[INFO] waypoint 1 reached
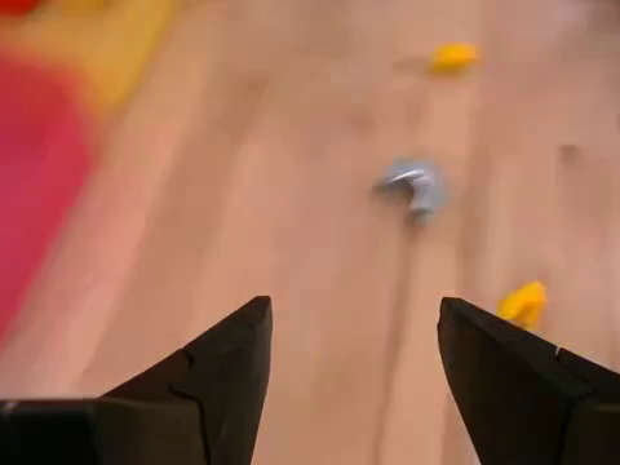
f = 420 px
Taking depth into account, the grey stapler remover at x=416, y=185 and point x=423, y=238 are 4 cm apart.
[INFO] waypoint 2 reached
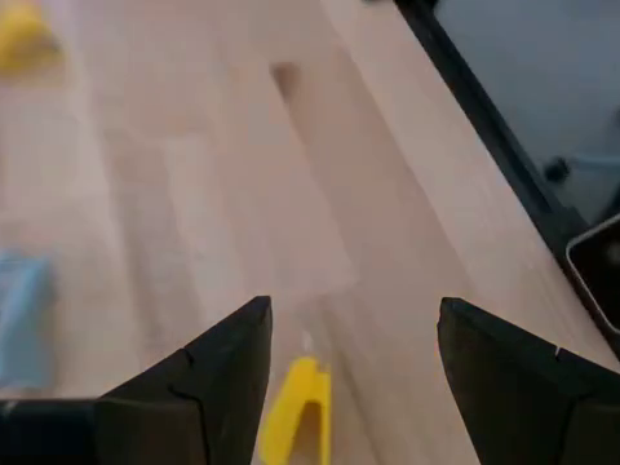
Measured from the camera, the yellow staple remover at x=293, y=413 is 15 cm away.
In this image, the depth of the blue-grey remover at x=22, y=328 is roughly 15 cm.
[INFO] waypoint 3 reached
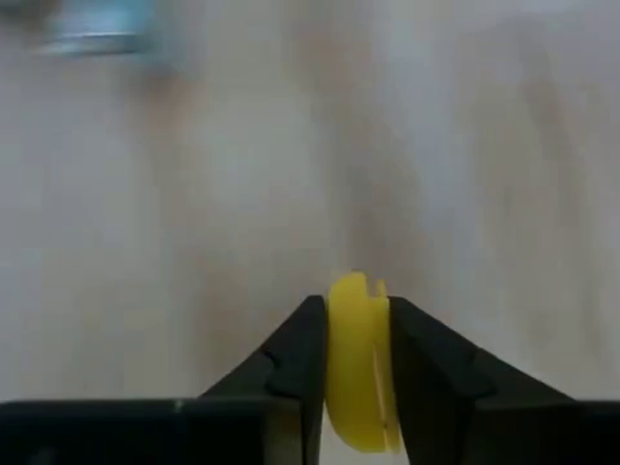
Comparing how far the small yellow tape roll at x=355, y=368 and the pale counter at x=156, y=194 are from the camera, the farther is the pale counter.
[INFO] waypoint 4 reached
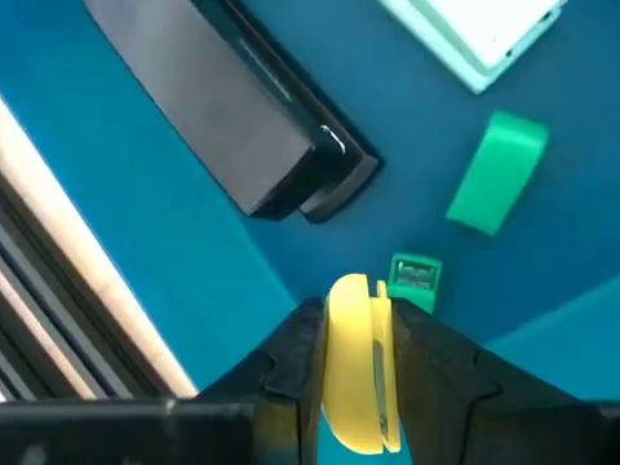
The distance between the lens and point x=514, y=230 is 15 cm.
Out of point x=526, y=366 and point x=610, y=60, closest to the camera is point x=610, y=60.
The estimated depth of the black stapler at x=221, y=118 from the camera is 11 cm.
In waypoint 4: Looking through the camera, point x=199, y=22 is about 11 cm away.
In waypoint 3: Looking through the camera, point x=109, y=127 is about 11 cm away.
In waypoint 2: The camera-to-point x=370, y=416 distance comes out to 16 cm.
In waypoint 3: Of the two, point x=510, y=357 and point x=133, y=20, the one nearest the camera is point x=133, y=20.
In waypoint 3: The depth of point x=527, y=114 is 13 cm.
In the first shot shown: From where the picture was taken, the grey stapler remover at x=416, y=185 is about 33 cm away.
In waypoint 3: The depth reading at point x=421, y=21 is 13 cm.
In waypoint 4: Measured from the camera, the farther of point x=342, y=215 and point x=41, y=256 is point x=41, y=256.
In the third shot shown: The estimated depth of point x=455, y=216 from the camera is 13 cm.
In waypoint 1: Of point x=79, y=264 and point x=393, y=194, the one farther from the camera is point x=393, y=194.
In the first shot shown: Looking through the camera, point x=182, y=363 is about 7 cm away.
